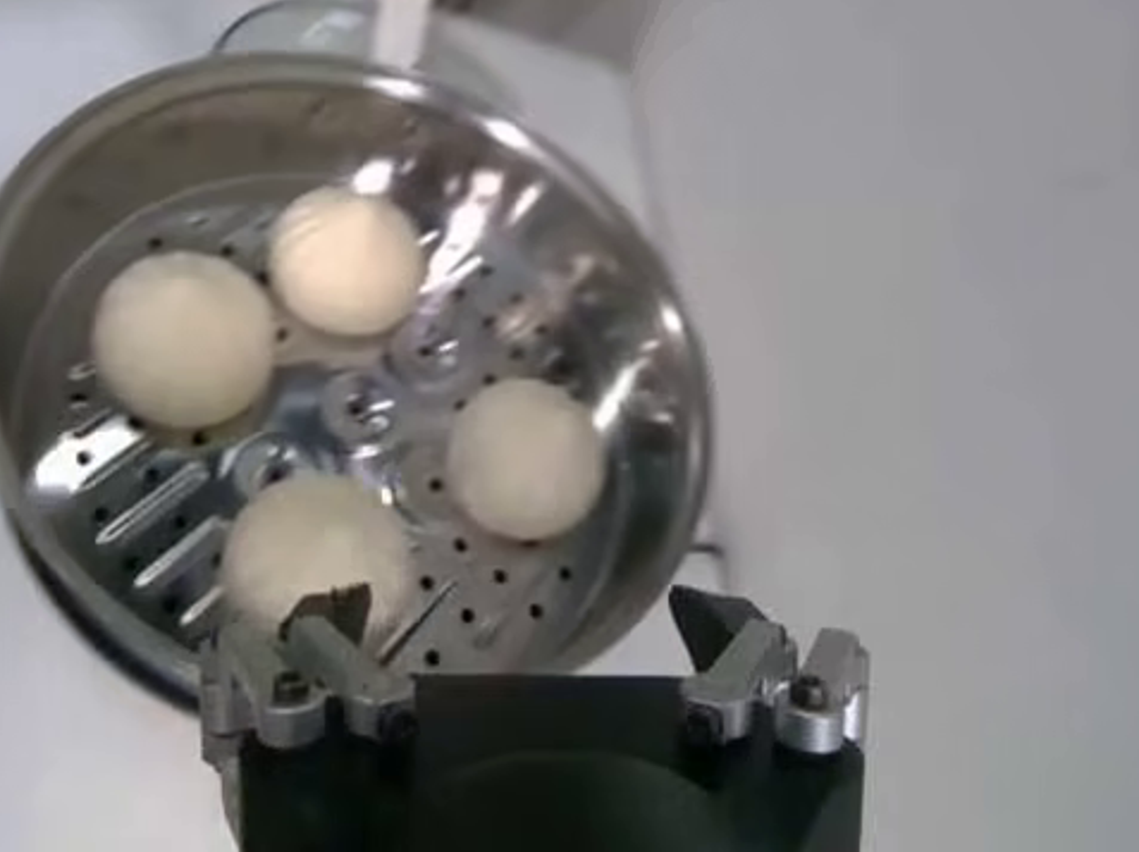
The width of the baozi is seventy-three millimetres.
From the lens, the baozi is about three hundred fifty-three millimetres away.
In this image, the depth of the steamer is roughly three hundred seventy-eight millimetres.
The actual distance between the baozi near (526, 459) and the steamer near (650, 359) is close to eighty millimetres.
